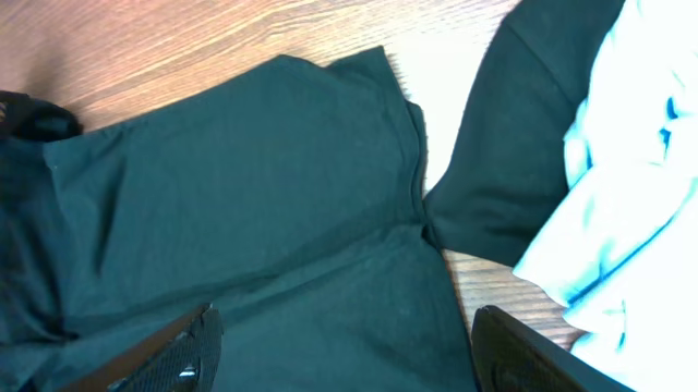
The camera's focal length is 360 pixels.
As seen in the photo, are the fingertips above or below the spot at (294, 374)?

Above.

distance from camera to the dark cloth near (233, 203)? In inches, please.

Approx. 13.2 in.

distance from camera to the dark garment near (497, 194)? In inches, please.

Approx. 10.1 in.

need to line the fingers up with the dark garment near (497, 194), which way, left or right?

Right.

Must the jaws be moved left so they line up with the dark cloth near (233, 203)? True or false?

True.

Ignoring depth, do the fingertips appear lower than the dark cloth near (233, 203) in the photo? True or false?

True.

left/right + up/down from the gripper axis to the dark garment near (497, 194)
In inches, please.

Right by 4.3 in; down by 1.4 in.

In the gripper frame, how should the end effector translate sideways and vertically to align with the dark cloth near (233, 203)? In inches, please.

Left by 4.2 in; down by 3.0 in.

